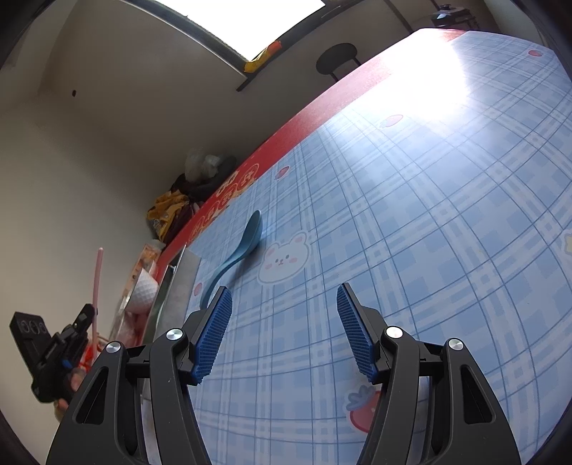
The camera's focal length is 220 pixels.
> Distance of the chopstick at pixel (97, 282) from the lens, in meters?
0.224 m
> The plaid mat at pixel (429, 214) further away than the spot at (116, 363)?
Yes
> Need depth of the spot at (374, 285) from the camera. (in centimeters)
12.0 cm
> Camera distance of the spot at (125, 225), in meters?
0.956 m
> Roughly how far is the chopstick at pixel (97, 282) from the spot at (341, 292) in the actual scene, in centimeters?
31.2 cm
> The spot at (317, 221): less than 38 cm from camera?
Yes
